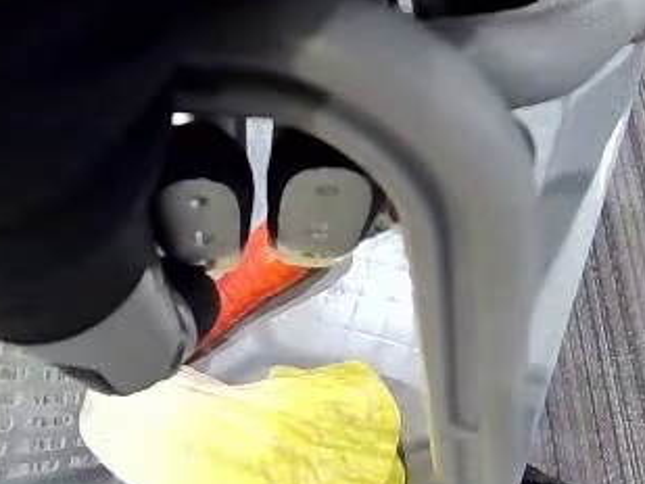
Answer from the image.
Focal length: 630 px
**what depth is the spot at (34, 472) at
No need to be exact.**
0.33 m

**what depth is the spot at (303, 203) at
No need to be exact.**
0.10 m

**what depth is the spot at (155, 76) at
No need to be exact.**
0.06 m

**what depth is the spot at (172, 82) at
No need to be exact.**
0.06 m

